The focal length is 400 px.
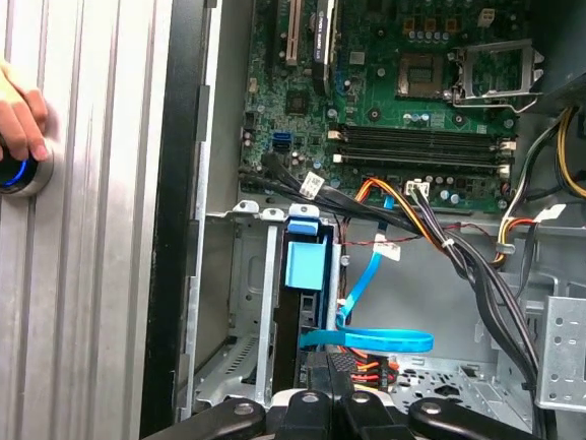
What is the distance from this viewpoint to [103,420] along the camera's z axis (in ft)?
1.383

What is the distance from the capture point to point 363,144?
35.8 cm

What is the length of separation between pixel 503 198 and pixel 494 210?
0.013m

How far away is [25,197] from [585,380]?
0.504 metres

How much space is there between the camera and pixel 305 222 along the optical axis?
0.232 metres

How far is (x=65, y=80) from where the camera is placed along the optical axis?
0.425 metres

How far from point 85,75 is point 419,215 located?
0.366 meters

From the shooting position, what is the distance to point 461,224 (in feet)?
1.176

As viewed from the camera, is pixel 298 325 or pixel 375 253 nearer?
pixel 298 325

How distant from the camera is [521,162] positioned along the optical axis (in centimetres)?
35.3

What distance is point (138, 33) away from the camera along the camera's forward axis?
41.6cm

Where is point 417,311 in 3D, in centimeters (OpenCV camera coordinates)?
(11.9, 8.7, 37.9)

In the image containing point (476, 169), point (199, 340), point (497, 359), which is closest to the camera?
point (199, 340)

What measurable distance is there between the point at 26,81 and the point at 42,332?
258 millimetres

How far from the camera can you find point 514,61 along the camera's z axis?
340mm

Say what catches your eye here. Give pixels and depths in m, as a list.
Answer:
- motherboard (406, 80): 0.360 m
- disk (303, 327): 0.238 m

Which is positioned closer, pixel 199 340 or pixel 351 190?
pixel 199 340

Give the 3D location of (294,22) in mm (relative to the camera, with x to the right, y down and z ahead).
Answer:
(1, -179, 362)
